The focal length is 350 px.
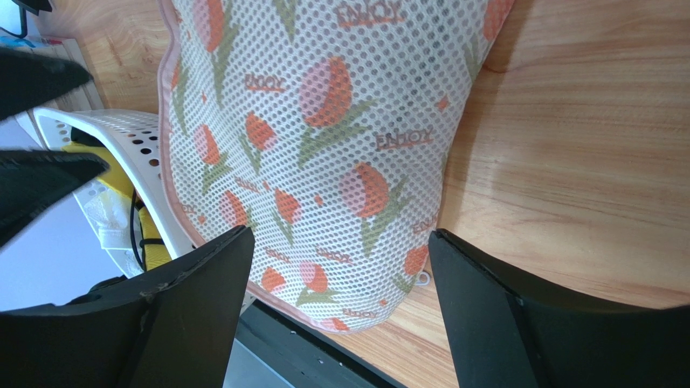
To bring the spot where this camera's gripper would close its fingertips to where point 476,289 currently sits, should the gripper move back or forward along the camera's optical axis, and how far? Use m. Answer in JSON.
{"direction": "back", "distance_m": 0.055}

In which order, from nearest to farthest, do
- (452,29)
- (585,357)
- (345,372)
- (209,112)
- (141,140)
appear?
(585,357), (452,29), (209,112), (141,140), (345,372)

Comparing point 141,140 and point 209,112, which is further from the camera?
point 141,140

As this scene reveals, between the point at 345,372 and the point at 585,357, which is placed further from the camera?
the point at 345,372

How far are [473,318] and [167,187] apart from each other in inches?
7.94

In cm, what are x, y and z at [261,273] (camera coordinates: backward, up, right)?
(-21.5, -5.0, -4.9)

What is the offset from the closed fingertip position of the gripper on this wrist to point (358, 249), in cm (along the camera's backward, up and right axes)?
(-2.1, -1.1, 1.0)

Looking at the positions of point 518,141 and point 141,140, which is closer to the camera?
point 518,141

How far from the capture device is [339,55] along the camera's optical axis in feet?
0.41

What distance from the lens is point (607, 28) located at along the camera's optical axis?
0.361 ft

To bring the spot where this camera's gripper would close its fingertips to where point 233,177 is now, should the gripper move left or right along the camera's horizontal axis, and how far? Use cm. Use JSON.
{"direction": "left", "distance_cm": 5.8}

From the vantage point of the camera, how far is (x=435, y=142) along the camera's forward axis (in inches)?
5.56

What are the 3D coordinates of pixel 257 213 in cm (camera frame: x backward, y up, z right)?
(-19.3, -1.1, -4.6)

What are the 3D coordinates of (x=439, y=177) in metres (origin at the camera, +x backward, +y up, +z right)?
(-0.159, 0.007, 0.045)

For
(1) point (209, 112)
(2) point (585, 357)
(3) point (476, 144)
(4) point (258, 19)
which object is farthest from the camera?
(1) point (209, 112)

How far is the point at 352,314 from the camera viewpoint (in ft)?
0.64

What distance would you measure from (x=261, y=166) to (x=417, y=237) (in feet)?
0.28

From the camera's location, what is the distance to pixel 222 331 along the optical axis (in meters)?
0.11

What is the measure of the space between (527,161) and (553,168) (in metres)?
0.01

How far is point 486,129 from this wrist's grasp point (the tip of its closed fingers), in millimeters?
78

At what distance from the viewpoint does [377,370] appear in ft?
1.01

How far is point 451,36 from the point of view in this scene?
0.374 feet

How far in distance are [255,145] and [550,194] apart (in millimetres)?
132

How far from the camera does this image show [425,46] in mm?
116

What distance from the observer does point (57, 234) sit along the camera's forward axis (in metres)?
0.64

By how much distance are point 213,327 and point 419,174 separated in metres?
0.10

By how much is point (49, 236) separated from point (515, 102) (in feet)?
2.58
